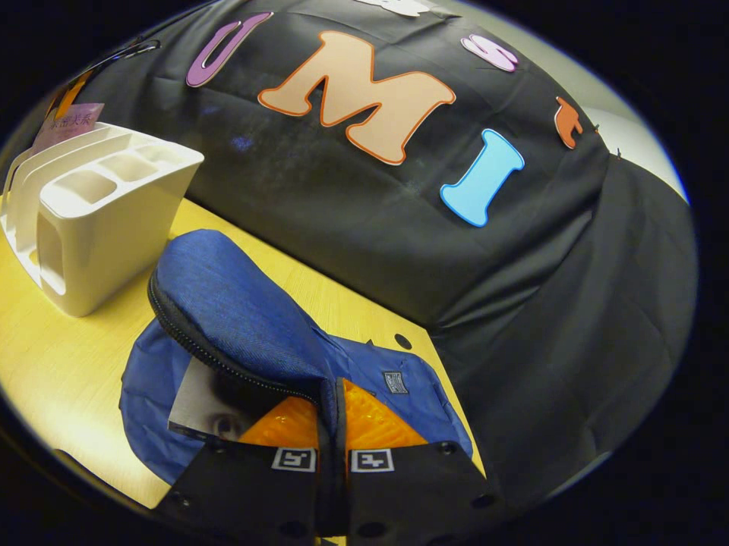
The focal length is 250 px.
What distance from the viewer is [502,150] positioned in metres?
0.500

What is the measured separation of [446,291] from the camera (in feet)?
2.297

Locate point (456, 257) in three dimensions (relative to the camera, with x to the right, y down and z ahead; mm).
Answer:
(260, -50, 647)

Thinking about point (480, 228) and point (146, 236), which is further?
point (480, 228)

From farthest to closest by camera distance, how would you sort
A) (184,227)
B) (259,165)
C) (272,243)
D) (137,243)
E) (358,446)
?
(272,243), (259,165), (184,227), (137,243), (358,446)

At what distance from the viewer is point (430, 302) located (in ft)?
2.340

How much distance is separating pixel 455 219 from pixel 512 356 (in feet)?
1.929

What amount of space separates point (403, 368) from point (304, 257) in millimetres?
387

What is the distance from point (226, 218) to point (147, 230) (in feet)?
1.138

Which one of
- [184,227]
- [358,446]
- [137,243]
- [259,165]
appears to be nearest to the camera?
[358,446]

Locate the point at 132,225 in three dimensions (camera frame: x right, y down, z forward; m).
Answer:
(-0.237, -0.060, 0.160)

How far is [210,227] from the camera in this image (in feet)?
1.523

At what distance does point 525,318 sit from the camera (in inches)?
28.50

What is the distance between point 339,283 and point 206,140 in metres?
0.557

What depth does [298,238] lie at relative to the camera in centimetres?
57.4

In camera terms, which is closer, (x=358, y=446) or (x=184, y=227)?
(x=358, y=446)

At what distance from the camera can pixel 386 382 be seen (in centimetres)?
32.0

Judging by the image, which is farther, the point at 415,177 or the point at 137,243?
the point at 415,177

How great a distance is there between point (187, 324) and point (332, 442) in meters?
0.086

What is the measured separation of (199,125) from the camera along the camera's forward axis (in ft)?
1.233

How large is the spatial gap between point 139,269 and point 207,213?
337 millimetres

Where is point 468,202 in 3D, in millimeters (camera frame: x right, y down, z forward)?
(278, -210, 574)

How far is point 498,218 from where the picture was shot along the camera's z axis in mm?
603
